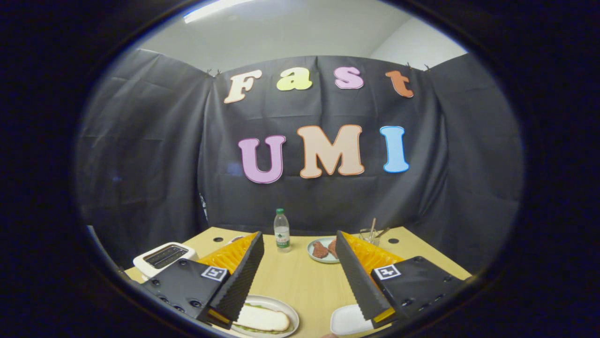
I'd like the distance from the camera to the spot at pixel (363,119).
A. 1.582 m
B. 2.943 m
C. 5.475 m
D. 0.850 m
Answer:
D. 0.850 m
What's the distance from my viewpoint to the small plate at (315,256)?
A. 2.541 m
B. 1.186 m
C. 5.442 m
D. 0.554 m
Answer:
D. 0.554 m
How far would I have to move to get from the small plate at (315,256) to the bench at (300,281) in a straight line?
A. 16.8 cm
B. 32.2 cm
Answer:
A. 16.8 cm
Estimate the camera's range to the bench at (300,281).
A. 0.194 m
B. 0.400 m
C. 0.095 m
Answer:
B. 0.400 m
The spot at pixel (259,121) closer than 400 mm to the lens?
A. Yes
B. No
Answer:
B. No
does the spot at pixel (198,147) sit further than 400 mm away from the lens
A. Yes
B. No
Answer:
A. Yes
